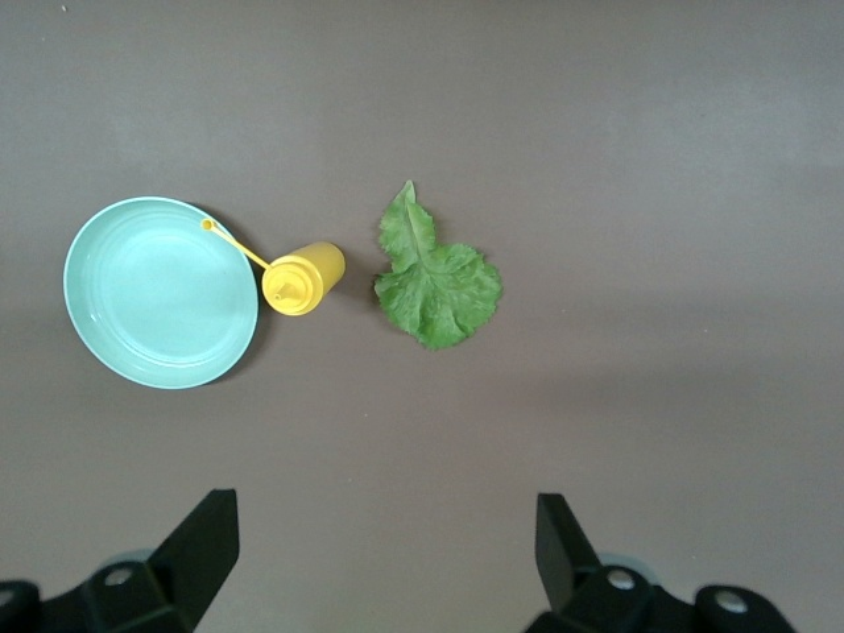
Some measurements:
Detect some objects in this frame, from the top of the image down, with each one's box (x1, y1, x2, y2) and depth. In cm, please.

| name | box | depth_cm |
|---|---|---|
| green lettuce leaf | [375, 181, 502, 349] | 52.7 |
| turquoise plate | [63, 198, 258, 389] | 53.6 |
| yellow squeeze bottle | [200, 219, 346, 315] | 38.4 |

